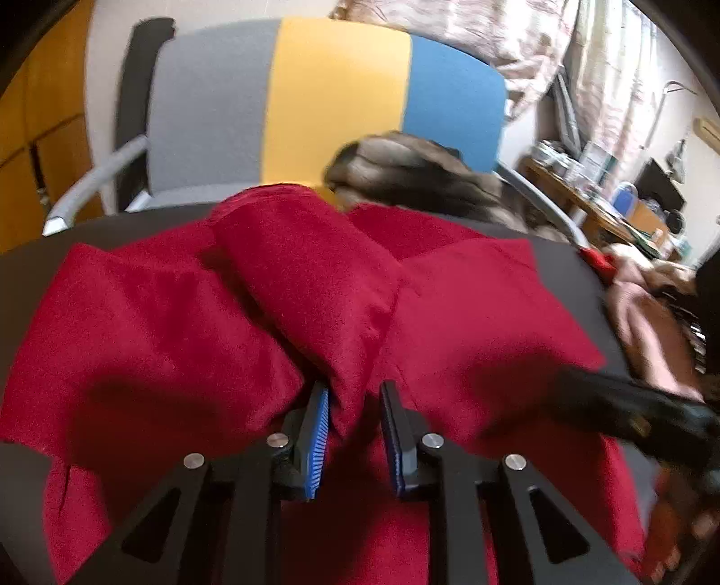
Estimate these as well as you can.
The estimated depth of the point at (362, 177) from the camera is 52.9 centimeters.
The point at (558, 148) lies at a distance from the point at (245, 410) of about 159.8 centimeters.
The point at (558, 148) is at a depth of 92.0 centimeters.
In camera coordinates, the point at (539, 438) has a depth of 12.0 centimeters.
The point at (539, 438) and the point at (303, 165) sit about 83.3 centimeters from each other.
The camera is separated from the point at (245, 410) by 11.0 centimeters.
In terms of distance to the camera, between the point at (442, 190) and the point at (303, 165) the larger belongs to the point at (303, 165).
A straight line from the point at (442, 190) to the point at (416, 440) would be 54.1 centimeters long.
